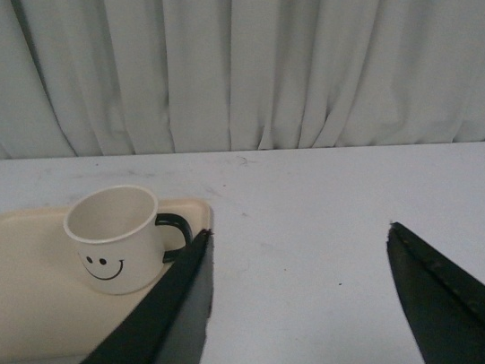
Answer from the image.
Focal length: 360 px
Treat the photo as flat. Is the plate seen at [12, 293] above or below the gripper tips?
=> below
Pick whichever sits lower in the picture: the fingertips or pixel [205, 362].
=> pixel [205, 362]
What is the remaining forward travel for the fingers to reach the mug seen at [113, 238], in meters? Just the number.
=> 0.170
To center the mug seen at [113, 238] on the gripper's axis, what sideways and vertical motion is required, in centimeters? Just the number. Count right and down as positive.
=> -14.1, 16.5
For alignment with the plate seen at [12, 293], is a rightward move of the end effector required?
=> no
